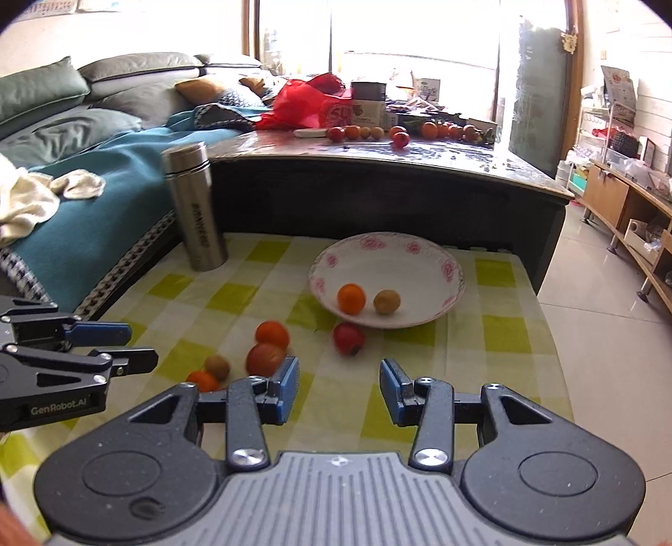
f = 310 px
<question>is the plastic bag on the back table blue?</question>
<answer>no, it's red</answer>
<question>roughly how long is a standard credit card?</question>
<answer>A standard credit card is about 8.6 cm long.</answer>
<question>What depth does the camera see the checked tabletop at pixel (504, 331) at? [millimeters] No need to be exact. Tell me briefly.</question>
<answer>About 316 mm.</answer>
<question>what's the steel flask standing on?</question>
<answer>the checked tablecloth</answer>
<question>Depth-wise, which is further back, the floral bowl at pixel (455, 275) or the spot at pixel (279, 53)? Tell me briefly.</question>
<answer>Farther: the spot at pixel (279, 53)</answer>
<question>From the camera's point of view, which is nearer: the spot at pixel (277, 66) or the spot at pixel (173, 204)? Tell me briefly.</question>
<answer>Closer: the spot at pixel (173, 204)</answer>
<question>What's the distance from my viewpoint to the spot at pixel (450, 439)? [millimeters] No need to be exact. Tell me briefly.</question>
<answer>Maybe 63 mm.</answer>
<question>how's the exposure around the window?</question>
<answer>blown out, very bright</answer>
